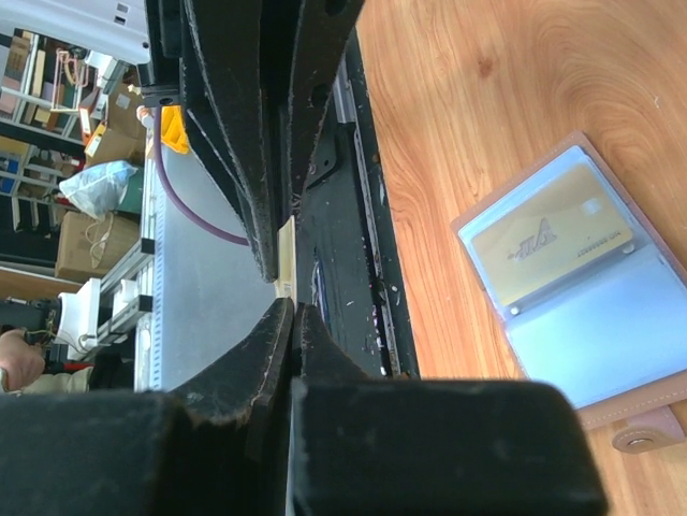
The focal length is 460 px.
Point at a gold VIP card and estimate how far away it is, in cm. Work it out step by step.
Pixel: (567, 226)
Endpoints: (483, 271), (610, 199)
Size in the image = sqrt((610 - 483)^2 + (271 - 199)^2) = 146 px
Physical size: about 8.5 cm
Distance from the camera = focal length * physical size / size in the image = 460 * 8.5 / 146 = 26.8 cm
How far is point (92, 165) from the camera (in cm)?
321.1
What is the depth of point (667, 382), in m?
0.227
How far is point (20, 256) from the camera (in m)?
4.123
